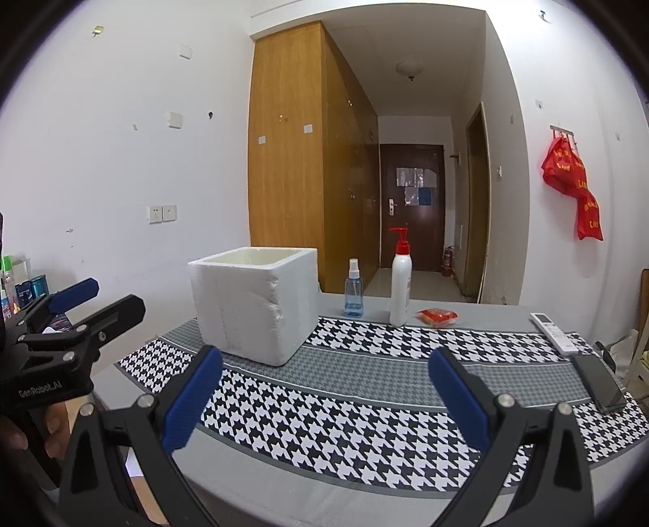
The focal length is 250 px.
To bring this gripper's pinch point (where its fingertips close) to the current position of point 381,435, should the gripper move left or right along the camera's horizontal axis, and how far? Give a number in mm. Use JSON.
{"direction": "right", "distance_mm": 62}

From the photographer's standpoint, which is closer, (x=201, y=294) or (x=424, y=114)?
(x=201, y=294)

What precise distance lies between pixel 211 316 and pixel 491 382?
0.46m

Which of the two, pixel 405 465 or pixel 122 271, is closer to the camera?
pixel 405 465

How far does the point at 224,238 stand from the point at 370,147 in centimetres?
240.7

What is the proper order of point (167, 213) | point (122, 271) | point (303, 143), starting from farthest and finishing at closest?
point (303, 143), point (167, 213), point (122, 271)

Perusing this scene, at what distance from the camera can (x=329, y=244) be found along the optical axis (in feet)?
5.58

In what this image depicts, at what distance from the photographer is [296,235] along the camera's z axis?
1656 millimetres

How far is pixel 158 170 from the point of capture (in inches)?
38.20

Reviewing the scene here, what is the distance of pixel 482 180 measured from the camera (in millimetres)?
2223

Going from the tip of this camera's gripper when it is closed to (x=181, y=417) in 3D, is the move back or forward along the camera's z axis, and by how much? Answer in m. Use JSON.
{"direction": "back", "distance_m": 0.065}

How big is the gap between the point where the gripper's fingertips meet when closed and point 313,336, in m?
0.35

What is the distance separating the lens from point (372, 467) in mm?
189

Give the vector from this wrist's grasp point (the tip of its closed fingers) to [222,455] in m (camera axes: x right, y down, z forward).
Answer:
(-0.110, 0.156, 0.069)

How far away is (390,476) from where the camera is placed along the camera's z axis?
0.18 metres

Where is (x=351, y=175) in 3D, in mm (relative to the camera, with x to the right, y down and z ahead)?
(248, -921, 2148)

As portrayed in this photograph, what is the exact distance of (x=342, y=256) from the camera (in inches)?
79.16

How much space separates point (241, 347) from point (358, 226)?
89.22 inches

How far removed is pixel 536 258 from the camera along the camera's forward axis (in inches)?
40.89

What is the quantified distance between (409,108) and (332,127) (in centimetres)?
235.7

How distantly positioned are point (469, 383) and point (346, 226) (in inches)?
80.46

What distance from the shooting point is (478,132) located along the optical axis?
6.463 ft

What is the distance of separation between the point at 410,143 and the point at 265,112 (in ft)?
9.08

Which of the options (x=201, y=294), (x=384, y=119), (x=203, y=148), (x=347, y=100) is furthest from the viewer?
(x=384, y=119)

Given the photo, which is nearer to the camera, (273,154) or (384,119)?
(273,154)

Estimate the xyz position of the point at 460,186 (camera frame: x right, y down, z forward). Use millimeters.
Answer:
(1874, -1225, 2898)

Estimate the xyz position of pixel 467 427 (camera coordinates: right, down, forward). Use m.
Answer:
(0.051, 0.054, 0.065)
